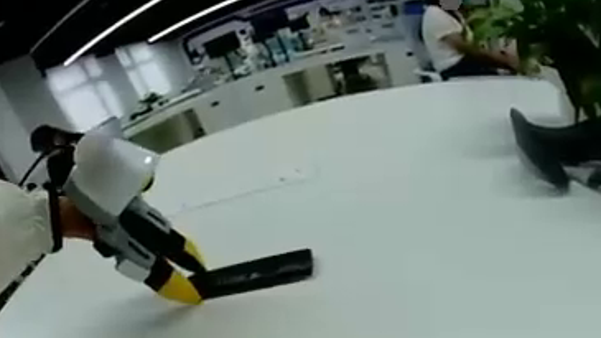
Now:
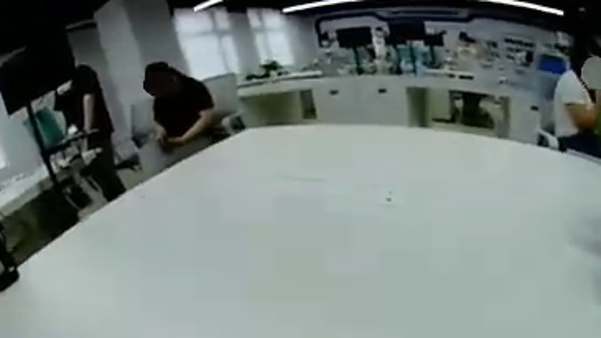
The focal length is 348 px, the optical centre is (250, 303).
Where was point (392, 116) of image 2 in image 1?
[277, 107]
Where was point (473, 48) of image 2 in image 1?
[337, 19]
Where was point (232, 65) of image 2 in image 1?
[114, 108]
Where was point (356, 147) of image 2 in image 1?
[245, 144]
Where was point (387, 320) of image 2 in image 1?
[315, 286]
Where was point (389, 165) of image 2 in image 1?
[279, 149]
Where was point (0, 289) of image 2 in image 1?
out of view
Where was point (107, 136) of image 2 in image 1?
hidden
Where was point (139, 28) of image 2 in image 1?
[15, 100]
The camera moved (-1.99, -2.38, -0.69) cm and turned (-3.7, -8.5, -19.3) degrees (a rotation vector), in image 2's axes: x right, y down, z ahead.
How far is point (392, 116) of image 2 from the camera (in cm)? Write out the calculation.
Same point in image 1: (277, 107)
Lens distortion: too large to triangulate
Depth by eye ≈ 213.5 cm
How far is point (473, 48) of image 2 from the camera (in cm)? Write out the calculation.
Same point in image 1: (337, 19)
Lens distortion: too large to triangulate
Depth by eye ≈ 254.2 cm
